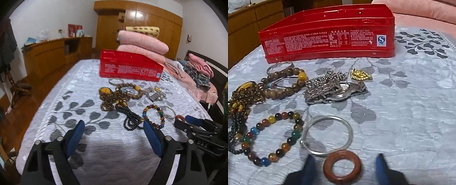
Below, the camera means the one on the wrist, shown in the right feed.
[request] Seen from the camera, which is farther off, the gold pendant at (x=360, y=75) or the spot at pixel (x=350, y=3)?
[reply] spot at pixel (x=350, y=3)
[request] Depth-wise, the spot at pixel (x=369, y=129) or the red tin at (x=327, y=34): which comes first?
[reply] spot at pixel (x=369, y=129)
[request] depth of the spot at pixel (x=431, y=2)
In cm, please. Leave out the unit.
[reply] 72
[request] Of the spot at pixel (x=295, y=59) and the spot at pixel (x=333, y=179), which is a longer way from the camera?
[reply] spot at pixel (x=295, y=59)
